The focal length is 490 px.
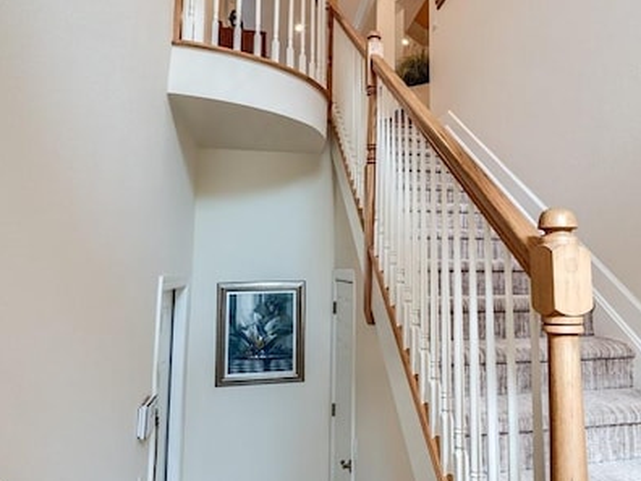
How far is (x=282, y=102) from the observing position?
115 inches

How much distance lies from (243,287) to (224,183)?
32.3 inches

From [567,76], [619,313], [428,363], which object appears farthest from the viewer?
[567,76]

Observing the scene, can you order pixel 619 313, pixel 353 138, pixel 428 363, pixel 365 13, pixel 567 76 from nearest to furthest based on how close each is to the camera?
pixel 428 363, pixel 619 313, pixel 567 76, pixel 353 138, pixel 365 13

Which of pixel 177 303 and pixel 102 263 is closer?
pixel 102 263

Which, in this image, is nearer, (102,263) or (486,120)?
(102,263)

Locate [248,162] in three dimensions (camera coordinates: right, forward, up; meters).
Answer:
(-0.55, 3.99, 0.63)

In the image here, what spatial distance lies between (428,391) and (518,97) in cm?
215

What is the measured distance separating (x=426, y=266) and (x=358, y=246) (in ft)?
3.70

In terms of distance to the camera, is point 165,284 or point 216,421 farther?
point 216,421

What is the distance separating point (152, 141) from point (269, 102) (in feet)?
2.61

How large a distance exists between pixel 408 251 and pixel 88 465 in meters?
1.20

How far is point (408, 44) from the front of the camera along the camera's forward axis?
6.32 m

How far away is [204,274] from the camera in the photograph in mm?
3910

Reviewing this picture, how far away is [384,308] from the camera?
2.20 m

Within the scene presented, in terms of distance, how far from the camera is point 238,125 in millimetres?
3164

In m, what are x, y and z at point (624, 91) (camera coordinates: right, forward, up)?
(1.37, 2.02, 0.67)

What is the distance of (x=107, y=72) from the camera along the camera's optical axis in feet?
5.30

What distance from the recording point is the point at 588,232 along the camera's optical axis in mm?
2275

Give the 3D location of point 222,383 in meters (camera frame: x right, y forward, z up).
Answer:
(-0.71, 3.92, -1.06)

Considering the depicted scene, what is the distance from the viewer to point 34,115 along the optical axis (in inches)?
45.0

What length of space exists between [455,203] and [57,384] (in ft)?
3.73

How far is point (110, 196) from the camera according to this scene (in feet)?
5.64
